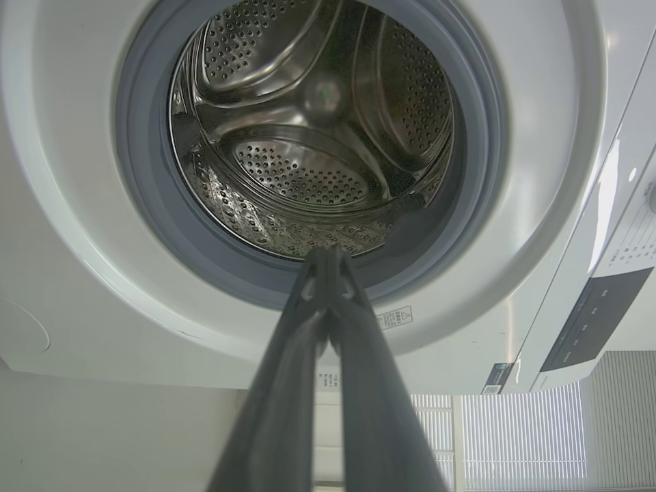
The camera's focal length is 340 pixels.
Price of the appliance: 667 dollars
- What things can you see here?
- I can see a white front-loading washing machine with a metal drum and grey rubber seal, a dark gripper, a pale wall and window blinds.
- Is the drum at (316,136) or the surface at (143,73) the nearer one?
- the surface at (143,73)
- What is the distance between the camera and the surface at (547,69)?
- 25.0 cm
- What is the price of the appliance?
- The appliance costs 667 dollars.
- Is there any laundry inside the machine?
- No, it looks empty.
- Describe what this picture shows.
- A gripper's dark fingers point toward the open round front of a white washing machine, with its shiny perforated metal interior in view.
